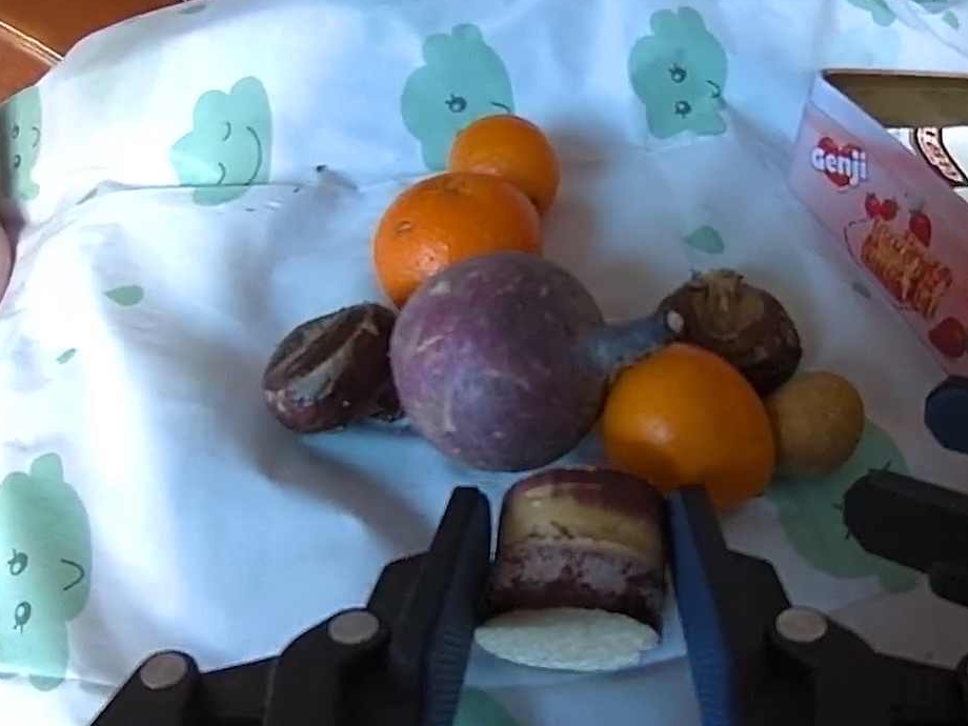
**Is the purple fruit at <504, 351> more than 0.1 metres in width?**
No

**Camera-to-cloth at <101, 499> range, in metres? No need to be exact.**
0.13

